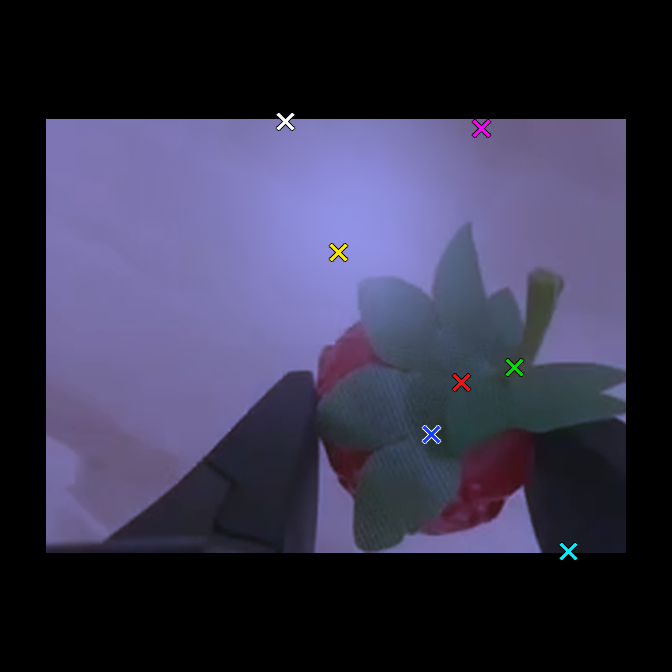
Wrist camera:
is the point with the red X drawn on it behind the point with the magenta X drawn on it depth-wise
No
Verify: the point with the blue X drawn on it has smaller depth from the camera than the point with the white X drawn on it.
Yes
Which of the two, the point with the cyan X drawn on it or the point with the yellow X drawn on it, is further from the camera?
point with the yellow X drawn on it
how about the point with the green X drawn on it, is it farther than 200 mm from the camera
No
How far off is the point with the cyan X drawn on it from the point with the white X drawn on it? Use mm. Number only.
105
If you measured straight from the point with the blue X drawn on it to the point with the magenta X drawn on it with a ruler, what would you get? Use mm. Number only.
80
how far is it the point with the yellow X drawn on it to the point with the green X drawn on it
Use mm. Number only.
77
